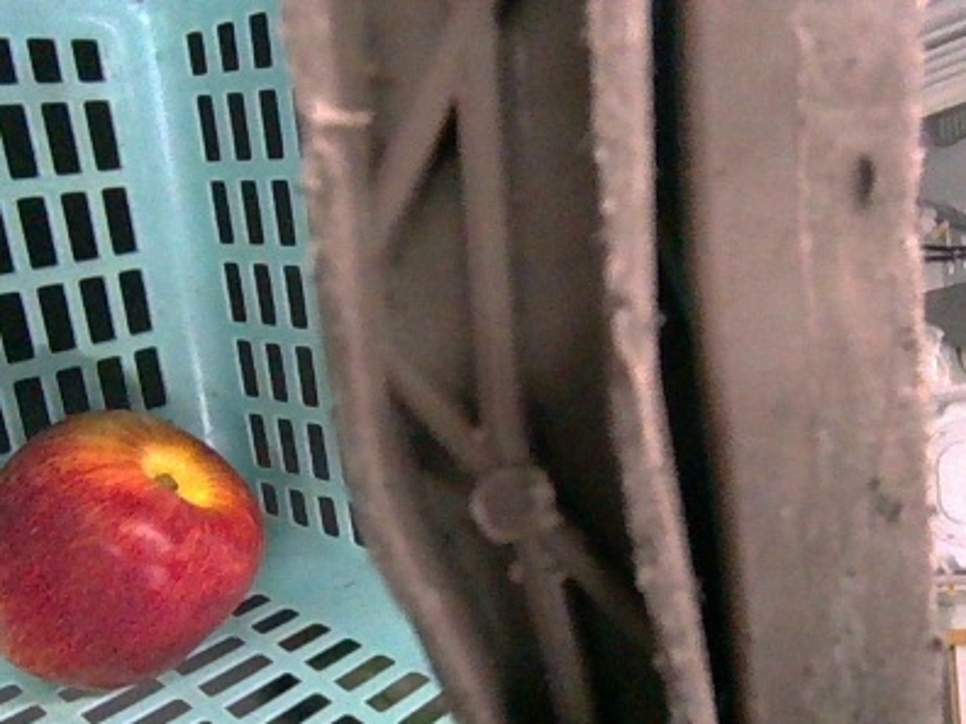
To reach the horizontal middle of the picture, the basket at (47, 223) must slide right.
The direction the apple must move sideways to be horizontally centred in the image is right.
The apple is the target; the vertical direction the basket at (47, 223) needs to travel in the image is down.
